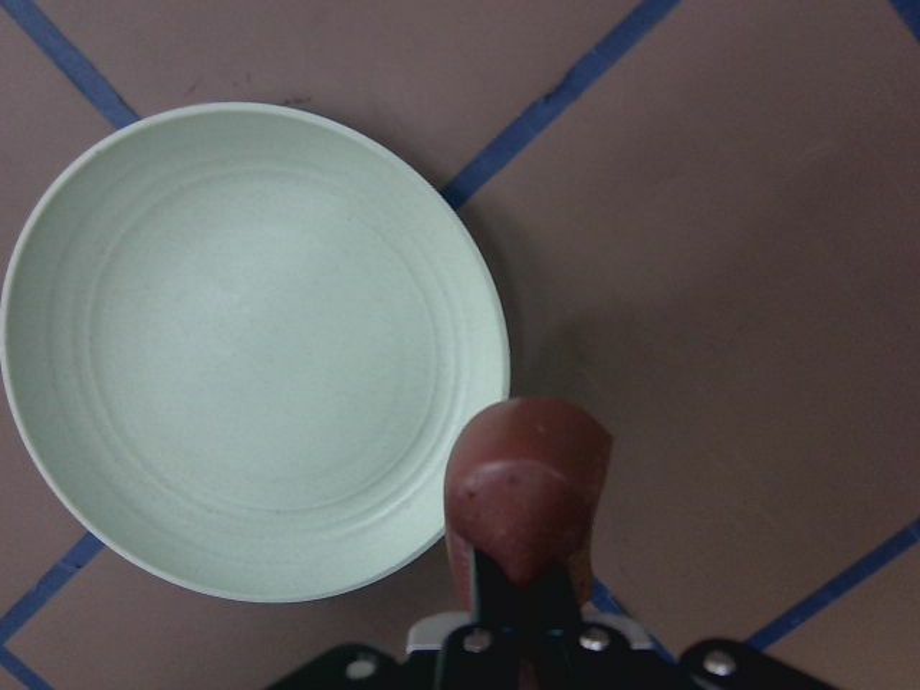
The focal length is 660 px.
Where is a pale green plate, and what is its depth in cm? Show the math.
Location: (256, 344)
Opposite edges: (145, 569), (349, 129)
Apparent size = √((349 − 145)² + (569 − 129)²) = 485 px
Actual size ≈ 19.3 cm
Depth = focal length × actual size ÷ apparent size = 660 × 19.3 ÷ 485 = 26.3 cm
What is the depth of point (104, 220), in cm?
24.9
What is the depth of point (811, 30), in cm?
23.3
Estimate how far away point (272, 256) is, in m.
0.261
